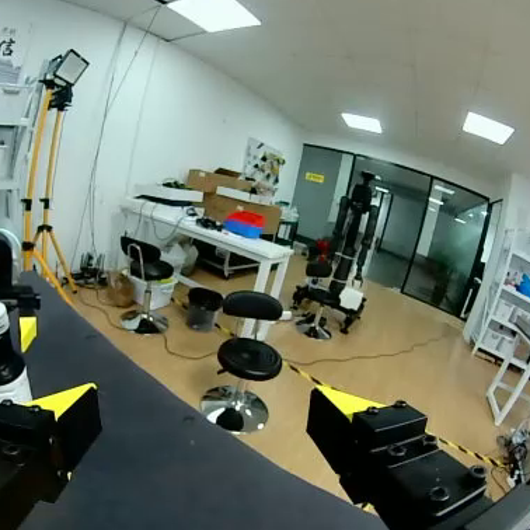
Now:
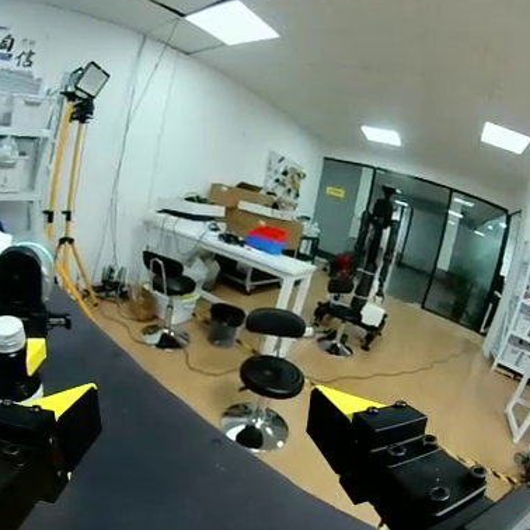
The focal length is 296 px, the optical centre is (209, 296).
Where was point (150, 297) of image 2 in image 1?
[128, 283]
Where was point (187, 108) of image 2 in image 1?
[166, 95]
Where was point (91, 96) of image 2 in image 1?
[70, 83]
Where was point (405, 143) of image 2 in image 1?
[387, 131]
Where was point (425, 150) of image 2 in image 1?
[407, 138]
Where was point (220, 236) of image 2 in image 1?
[198, 221]
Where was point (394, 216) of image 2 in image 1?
[373, 202]
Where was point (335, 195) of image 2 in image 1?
[315, 181]
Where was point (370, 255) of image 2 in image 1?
[349, 240]
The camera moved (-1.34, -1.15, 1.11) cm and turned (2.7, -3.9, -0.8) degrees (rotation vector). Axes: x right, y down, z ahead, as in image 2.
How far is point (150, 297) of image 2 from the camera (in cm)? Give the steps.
Same point in image 1: (128, 283)
Lens distortion: small
With the camera's turn undone = (128, 283) rotated by (-2.7, 3.9, 0.8) degrees = (149, 296)
Shift in x = 149 - 150 = -1 px, too small to triangulate
Estimated depth ≈ 227.9 cm
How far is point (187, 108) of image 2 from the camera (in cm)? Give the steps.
Same point in image 1: (166, 95)
Lens distortion: too large to triangulate
Estimated depth ≈ 247.8 cm
